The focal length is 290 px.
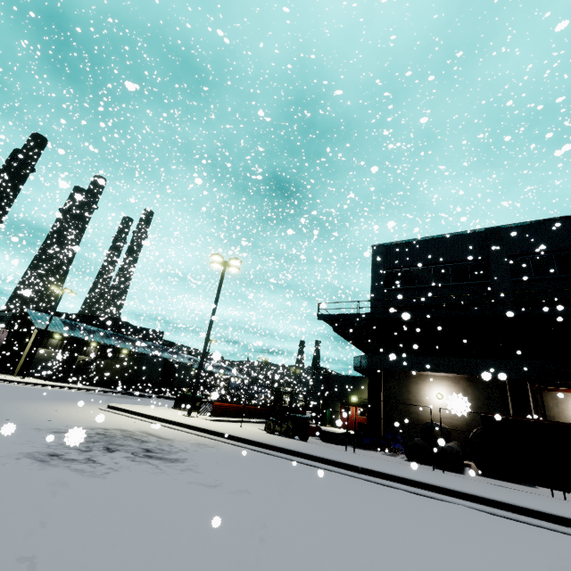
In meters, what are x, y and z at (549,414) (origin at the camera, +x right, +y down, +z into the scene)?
(14.16, 6.93, 15.34)

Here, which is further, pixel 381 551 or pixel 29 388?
pixel 29 388

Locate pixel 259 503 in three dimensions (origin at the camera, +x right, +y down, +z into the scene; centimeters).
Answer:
(-48, 401, 525)

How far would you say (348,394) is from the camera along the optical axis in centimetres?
2869

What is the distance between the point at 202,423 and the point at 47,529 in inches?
451

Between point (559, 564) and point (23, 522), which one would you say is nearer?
point (23, 522)

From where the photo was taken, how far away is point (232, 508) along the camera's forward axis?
4.81m

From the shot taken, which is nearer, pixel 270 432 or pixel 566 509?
pixel 566 509

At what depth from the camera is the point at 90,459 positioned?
6.39m

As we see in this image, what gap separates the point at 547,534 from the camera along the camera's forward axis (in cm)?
593

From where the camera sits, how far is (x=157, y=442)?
9.27 meters

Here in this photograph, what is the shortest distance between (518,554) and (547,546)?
122 centimetres

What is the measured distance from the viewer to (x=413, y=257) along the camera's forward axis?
73.9 feet

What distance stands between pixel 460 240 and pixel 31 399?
2934cm

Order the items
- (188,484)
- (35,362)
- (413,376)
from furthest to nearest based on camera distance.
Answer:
1. (35,362)
2. (413,376)
3. (188,484)

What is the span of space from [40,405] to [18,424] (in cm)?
628

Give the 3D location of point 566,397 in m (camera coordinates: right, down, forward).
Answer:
(15.03, 5.98, 15.24)

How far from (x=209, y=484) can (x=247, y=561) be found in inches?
114

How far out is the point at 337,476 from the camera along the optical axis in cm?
827

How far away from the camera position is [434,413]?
58.6 ft

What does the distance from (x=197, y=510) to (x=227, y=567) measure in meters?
1.63

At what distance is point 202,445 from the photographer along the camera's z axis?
992cm

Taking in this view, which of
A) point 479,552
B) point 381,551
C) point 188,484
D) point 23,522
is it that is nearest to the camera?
point 23,522
